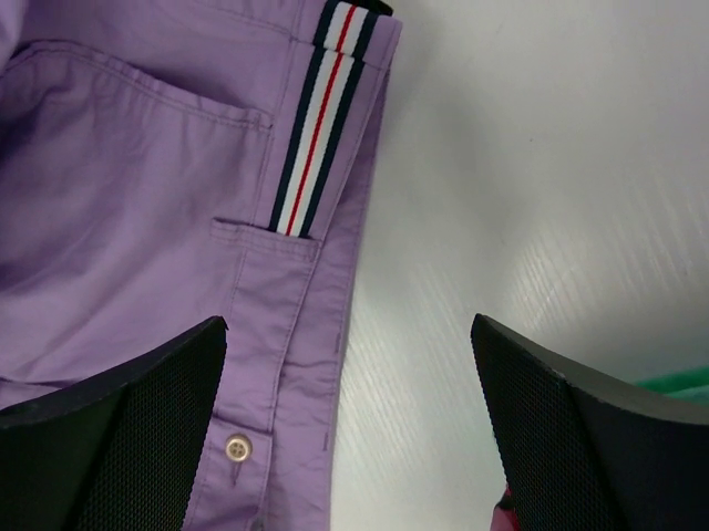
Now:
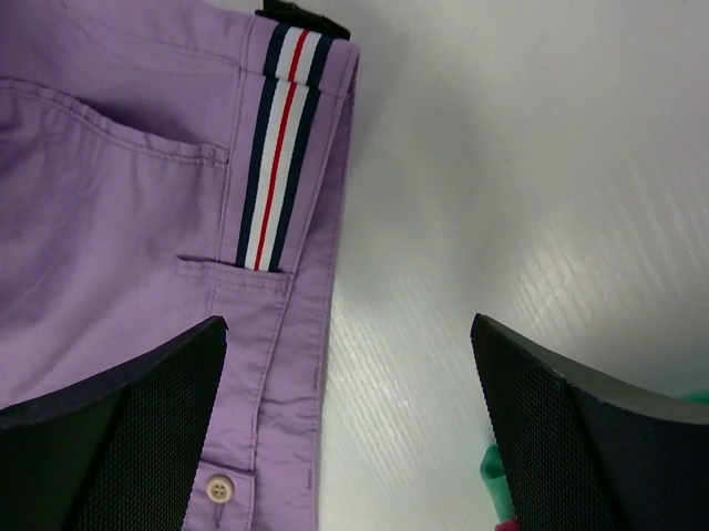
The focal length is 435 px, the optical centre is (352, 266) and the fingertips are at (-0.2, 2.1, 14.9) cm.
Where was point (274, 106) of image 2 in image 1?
[320, 75]
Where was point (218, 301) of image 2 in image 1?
[248, 264]
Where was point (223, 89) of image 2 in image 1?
[273, 57]
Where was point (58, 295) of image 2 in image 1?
[101, 249]
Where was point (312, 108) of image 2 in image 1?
[356, 79]
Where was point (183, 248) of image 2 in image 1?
[220, 210]
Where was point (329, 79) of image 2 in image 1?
[373, 51]
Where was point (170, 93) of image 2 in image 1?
[221, 60]
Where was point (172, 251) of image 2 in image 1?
[210, 213]
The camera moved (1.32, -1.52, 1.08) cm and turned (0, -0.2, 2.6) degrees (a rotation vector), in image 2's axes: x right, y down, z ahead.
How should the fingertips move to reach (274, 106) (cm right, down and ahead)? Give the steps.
Same point in image 1: (320, 75)
Lens distortion: small
Without the rotation = (320, 75) rotated by (0, 0.2, -2.6) degrees = (313, 77)
Parallax in x = 313 - 274 = 39 px
Pixels from centre = 313 - 352 = -39 px
Depth = (focal length * move right - pixels from centre * move ahead) / parallax = (435 * 1.32 - (-39) * 1.08) / 39 = (574.2 - (-42.12)) / 39 = 616.32 / 39 = 15.8 cm
Right of the camera = (x - centre x) * depth / focal length = (274 - 352) * 15.8 / 435 = -2.8 cm
Down from the camera = (y - centre y) * depth / focal length = (106 - 266) * 15.8 / 435 = -5.8 cm
From the fingertips = (right, down, depth) - fingertips = (-2.8, -5.8, 15.8) - (-0.2, 2.1, 14.9) = (-2.6, -7.9, 0.9) cm
Would closing now pinch that exact spot? no
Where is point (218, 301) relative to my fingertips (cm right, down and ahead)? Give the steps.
Same point in image 1: (248, 264)
Lens distortion: small
Without the rotation = (248, 264) rotated by (0, 0.2, -2.6) degrees = (250, 269)
Parallax in x = 250 - 218 = 32 px
Pixels from centre = 250 - 352 = -102 px
Depth = (focal length * move right - pixels from centre * move ahead) / parallax = (435 * 1.32 - (-102) * 1.08) / 32 = (574.2 - (-110.16)) / 32 = 684.36 / 32 = 21.4 cm
Right of the camera = (x - centre x) * depth / focal length = (218 - 352) * 21.4 / 435 = -6.6 cm
Down from the camera = (y - centre y) * depth / focal length = (301 - 266) * 21.4 / 435 = 1.7 cm
From the fingertips = (right, down, depth) - fingertips = (-6.6, 1.7, 21.4) - (-0.2, 2.1, 14.9) = (-6.4, -0.4, 6.5) cm
Would closing now pinch that exact spot? no
